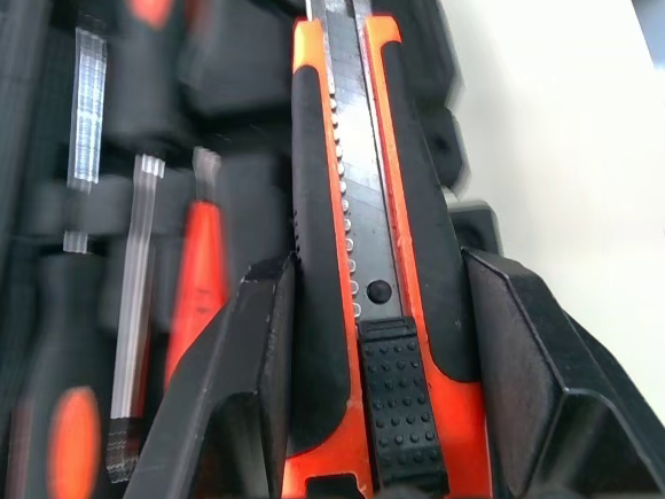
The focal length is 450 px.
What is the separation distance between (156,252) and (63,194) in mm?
43

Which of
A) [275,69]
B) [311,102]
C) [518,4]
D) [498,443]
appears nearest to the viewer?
[498,443]

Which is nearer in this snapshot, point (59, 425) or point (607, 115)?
point (59, 425)

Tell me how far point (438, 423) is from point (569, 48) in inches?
5.64

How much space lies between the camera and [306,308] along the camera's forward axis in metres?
0.090

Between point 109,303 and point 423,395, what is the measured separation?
3.66 inches

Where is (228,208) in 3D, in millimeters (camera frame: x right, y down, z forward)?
(-28, -11, 125)

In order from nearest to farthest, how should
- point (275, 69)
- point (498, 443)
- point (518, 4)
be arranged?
point (498, 443) → point (275, 69) → point (518, 4)

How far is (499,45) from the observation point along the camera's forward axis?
6.38 inches

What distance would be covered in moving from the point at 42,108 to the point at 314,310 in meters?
0.128

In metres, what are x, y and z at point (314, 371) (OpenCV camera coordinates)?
(-0.003, 0.022, 0.084)

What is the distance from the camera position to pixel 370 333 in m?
0.087

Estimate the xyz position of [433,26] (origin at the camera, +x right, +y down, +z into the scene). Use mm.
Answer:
(29, -65, 130)

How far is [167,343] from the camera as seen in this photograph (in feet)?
0.411

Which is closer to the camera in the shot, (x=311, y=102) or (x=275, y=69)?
(x=311, y=102)

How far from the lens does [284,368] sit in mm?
78

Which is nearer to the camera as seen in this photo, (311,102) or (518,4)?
(311,102)

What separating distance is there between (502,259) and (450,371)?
0.025 m

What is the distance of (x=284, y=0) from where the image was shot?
159 millimetres

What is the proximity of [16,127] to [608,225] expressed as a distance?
188 millimetres

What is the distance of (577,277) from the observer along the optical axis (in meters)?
0.129

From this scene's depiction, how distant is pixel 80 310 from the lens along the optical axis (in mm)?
127

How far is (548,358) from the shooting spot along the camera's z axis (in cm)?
6.2
